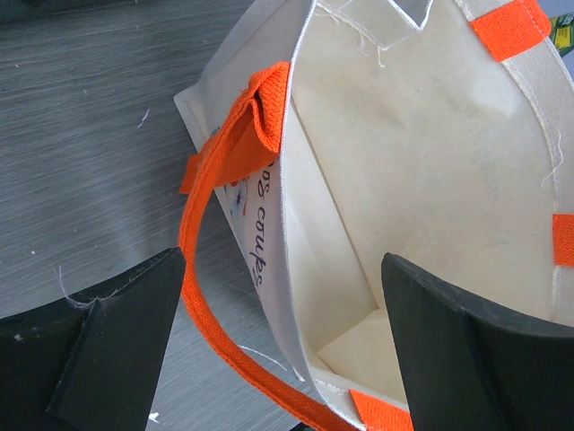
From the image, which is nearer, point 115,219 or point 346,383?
point 346,383

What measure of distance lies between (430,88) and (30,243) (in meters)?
0.367

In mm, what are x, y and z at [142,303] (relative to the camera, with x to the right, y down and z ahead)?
(-45, 27, 107)

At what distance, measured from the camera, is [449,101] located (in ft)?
0.937

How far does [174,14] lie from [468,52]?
29.4cm

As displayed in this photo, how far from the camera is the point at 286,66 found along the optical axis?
5.62 inches

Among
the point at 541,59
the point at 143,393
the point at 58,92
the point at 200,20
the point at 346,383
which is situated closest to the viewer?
the point at 143,393

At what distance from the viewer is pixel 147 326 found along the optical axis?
11.2 centimetres

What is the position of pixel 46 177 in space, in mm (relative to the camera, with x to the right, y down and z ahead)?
(-217, -36, 312)

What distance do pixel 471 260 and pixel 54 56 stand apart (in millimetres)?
424

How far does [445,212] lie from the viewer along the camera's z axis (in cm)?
33.1

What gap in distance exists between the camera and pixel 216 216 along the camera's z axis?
375 mm

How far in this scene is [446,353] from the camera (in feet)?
0.295

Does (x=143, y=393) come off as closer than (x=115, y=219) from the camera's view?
Yes

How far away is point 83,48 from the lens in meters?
0.331

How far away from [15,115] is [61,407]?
329 millimetres

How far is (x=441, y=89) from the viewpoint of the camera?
0.922ft
